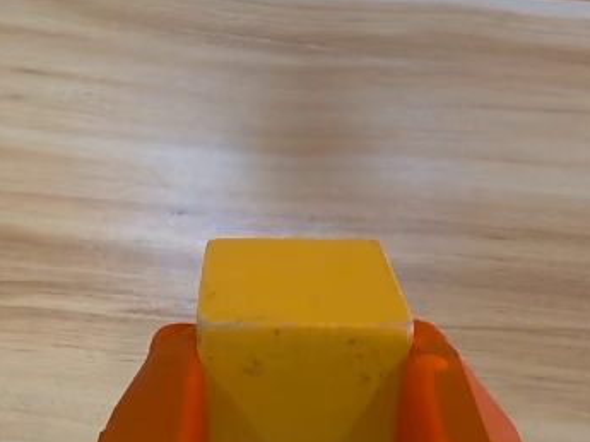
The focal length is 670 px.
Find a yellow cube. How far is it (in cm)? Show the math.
Pixel: (301, 319)
Endpoints: (202, 364), (402, 364)
Size in the image = 402 - 202 = 200 px
True size ≈ 3.8 cm
Depth = focal length × true size / size in the image = 670 × 3.8 / 200 = 12.7 cm
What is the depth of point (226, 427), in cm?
13.5
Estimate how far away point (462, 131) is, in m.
0.23
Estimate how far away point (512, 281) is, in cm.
25.3
